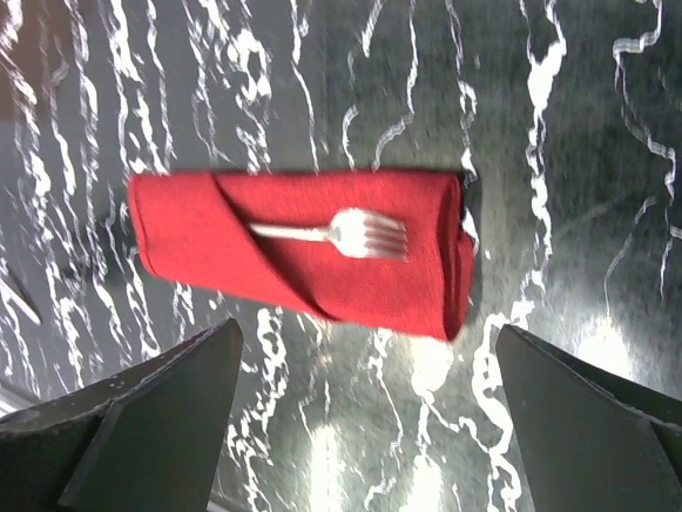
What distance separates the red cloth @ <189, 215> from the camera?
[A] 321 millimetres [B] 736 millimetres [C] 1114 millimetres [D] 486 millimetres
A
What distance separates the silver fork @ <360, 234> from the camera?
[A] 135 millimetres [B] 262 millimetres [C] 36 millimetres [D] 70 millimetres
B
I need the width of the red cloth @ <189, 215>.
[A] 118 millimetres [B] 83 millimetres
B
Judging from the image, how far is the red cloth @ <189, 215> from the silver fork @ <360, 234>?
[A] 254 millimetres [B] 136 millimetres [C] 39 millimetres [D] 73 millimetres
B
